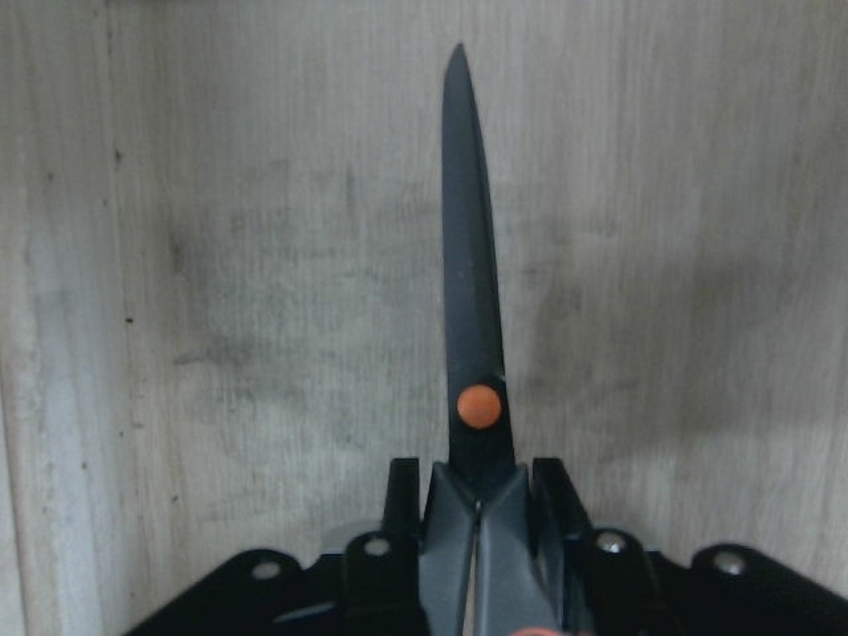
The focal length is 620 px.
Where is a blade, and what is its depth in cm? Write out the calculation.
Pixel: (481, 451)
Opposite edges: (469, 74), (482, 499)
Span in the image = √((482 - 469)² + (499 - 74)²) = 425 px
Real span ≈ 10.6 cm
Distance = focal length · real span / span in the image = 620 · 10.6 / 425 = 15.5 cm
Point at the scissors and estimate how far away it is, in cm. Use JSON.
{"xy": [505, 524], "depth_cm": 14.2}
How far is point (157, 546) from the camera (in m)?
0.185
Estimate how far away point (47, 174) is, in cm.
14.7
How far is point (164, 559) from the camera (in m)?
0.186
